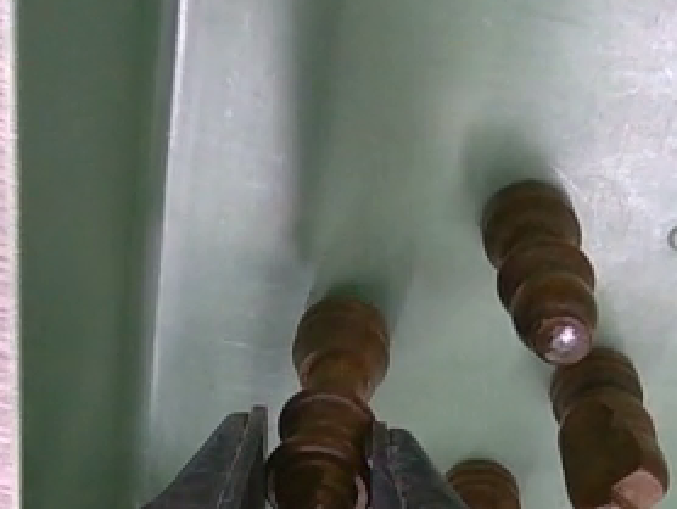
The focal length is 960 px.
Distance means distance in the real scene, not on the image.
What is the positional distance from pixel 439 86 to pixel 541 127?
19 millimetres

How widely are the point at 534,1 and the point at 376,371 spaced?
0.217 ft

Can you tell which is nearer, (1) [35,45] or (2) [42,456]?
(1) [35,45]

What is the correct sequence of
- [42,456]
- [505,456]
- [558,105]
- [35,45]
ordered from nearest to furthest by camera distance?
1. [35,45]
2. [42,456]
3. [558,105]
4. [505,456]

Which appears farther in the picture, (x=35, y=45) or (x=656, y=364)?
(x=656, y=364)

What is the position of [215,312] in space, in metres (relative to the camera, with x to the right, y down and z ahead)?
(-0.024, 0.011, 0.183)

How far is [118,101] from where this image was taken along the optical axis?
5.74 inches

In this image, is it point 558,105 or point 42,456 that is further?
point 558,105

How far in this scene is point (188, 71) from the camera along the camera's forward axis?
0.163 metres

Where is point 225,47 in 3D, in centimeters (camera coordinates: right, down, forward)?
(-1.9, -3.4, 16.1)

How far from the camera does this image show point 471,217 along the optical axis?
17.0 cm

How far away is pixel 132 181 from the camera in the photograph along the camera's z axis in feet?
0.535

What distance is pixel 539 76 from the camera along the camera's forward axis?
0.158 metres

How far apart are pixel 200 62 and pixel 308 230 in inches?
1.36

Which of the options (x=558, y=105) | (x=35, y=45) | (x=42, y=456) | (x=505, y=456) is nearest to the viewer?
(x=35, y=45)

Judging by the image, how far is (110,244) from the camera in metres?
0.155

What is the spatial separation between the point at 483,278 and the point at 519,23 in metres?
0.046

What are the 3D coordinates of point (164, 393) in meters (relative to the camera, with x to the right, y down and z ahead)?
(-0.035, 0.028, 0.191)

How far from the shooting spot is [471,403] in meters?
0.186

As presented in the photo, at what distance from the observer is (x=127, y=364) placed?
0.182 meters

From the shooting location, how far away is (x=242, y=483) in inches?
4.42

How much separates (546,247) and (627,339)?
0.041 metres

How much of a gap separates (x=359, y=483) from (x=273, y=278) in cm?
5.5
